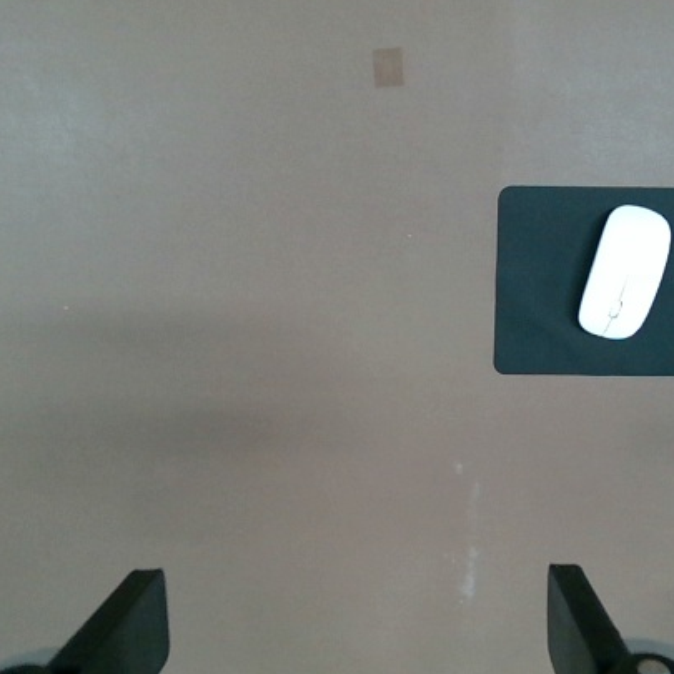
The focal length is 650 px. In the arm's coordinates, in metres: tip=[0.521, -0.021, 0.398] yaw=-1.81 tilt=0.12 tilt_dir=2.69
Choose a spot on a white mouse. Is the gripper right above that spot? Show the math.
White mouse: at (634, 243)
Spot straight below the gripper: (400, 312)
Error right in the image ≈ 0.194 m
Error up in the image ≈ 0.057 m
Image right, in the arm's axes = (cos(yaw), sin(yaw)) = (cos(-1.81), sin(-1.81)) = (-0.237, -0.972)
Image up, in the arm's axes = (-sin(yaw), cos(yaw)) = (0.972, -0.237)
Move = error right × image right + error up × image up = 0.194 × (-0.237, -0.972) + 0.057 × (0.972, -0.237) = (0.009, -0.202) m
Target = tip + move = (0.521, -0.021) + (0.009, -0.202) = (0.530, -0.223) m
Length of the move = √(0.009² + (-0.202)²) = 0.202 m
Lined up (within 0.02 m)? 0.202 ≥ 0.02, so no
